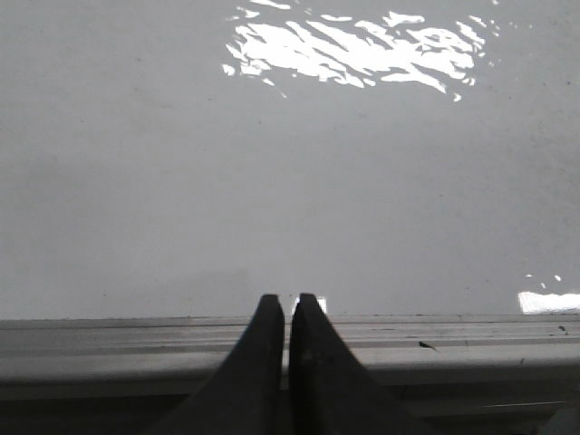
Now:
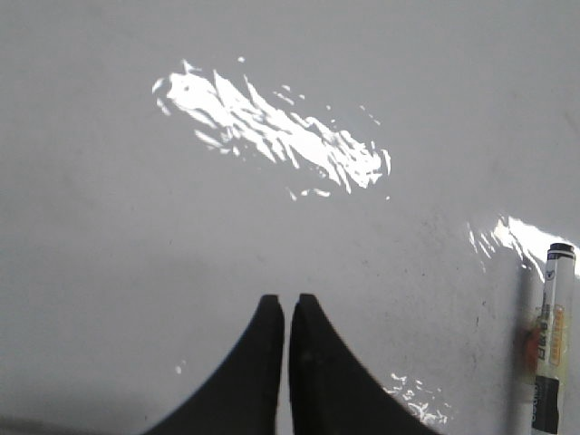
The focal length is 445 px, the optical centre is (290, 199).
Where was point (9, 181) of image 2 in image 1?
[86, 96]
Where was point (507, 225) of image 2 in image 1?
out of view
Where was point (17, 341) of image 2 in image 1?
[146, 247]
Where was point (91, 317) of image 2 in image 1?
[207, 211]
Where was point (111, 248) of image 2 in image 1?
[203, 139]
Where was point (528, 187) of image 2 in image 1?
out of view
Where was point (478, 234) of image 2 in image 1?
out of view
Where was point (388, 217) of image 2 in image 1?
[504, 26]
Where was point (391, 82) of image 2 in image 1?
out of view
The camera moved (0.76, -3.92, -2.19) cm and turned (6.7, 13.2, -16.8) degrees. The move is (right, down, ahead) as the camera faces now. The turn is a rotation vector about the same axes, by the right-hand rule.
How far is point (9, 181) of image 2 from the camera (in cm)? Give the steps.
In image 1: (86, 96)
Lens distortion: small
Corrected for the turn = (86, 96) rotated by (-6.7, -13.2, 16.8) degrees = (-7, 63)
Parallax in y = 63 − 181 = -118 px
Pixels from centre = 63 − 199 = -136 px
Depth = (focal length × move down − pixels from centre × move ahead) / parallax = (445 × (-3.92) − (-136) × (-2.19)) / (-118) = (-1744.4 − 297.84) / (-118) = -2042.24 / (-118) = 17.3 cm
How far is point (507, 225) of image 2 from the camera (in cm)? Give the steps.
In image 1: out of view, so can't triangulate
Depth by eye ≈ 28.9 cm
